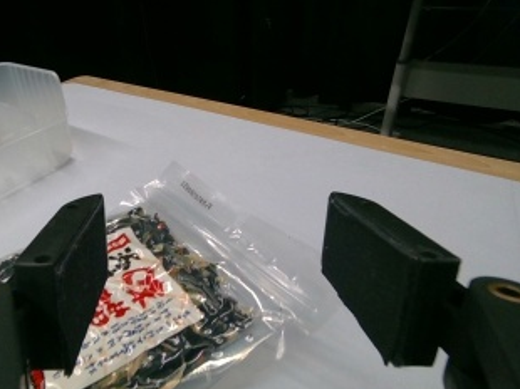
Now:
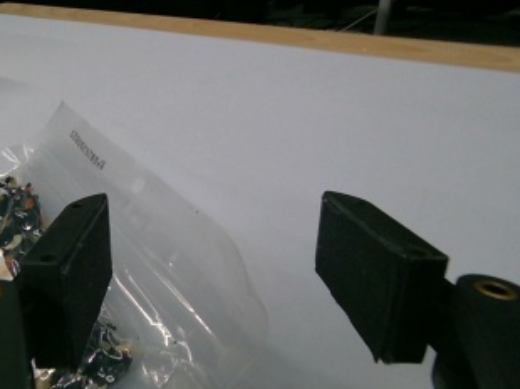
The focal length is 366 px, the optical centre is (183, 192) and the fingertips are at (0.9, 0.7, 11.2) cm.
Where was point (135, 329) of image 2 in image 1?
[252, 302]
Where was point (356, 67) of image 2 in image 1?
[379, 158]
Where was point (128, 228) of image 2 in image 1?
[236, 247]
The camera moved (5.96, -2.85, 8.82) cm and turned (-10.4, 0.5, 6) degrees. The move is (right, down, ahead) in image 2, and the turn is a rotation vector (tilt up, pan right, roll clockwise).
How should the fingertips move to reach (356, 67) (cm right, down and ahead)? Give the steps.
Match in image 1: (379, 158)
Lens distortion: small, but the point shifts too little to triangulate reliably
Depth ≈ 25.1 cm
Right of the camera = (x - centre x) × depth / focal length = (356 - 183) × 25.1 / 366 = 11.9 cm
Down from the camera = (y - centre y) × depth / focal length = (67 - 192) × 25.1 / 366 = -8.6 cm
Offset = (right, down, depth) - fingertips = (11.9, -8.6, 25.1) - (0.9, 0.7, 11.2) = (11.0, -9.3, 13.9) cm
If I closed now, would that point be between the fingertips? no
